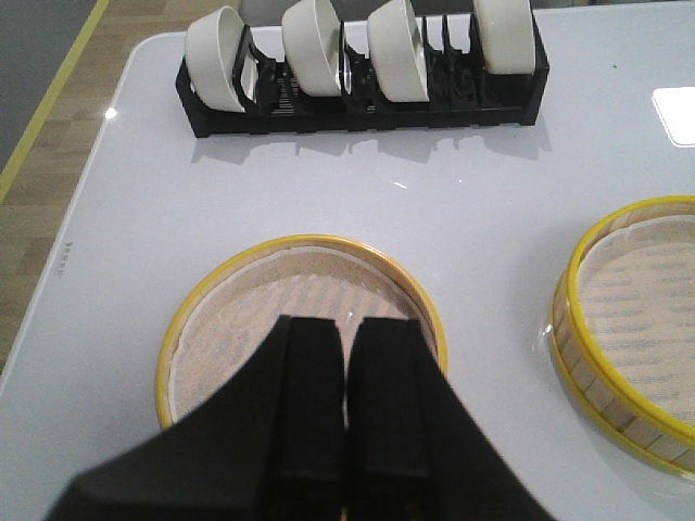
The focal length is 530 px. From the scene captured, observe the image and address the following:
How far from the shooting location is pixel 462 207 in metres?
0.56

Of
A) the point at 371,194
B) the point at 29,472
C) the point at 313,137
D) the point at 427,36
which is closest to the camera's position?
the point at 29,472

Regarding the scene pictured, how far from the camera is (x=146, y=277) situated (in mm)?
535

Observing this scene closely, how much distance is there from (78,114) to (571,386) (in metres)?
2.00

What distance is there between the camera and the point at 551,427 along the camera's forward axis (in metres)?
0.42

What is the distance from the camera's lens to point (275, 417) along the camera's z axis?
0.08 meters

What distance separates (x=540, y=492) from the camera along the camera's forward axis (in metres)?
0.39

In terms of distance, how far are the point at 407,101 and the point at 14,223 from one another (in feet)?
5.00

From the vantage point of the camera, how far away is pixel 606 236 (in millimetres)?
463

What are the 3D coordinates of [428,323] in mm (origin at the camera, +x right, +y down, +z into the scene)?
(63, 69, 422)

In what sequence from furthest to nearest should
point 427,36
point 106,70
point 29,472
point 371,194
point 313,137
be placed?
1. point 106,70
2. point 427,36
3. point 313,137
4. point 371,194
5. point 29,472

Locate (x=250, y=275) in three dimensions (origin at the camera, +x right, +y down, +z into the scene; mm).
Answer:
(-88, 34, 476)

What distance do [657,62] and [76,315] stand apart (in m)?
0.72

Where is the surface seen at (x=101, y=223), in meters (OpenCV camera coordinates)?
(-0.267, -0.015, 0.579)

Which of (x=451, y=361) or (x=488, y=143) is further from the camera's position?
(x=488, y=143)

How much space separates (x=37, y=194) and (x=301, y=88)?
1.46 meters

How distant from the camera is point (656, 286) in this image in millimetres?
449

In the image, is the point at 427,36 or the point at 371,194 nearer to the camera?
the point at 371,194

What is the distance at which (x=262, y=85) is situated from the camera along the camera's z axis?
65.6 cm

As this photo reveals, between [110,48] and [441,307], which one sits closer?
[441,307]

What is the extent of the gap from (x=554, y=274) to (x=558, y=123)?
0.686 ft

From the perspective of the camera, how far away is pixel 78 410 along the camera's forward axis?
45.7 cm

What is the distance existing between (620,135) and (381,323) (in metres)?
0.58
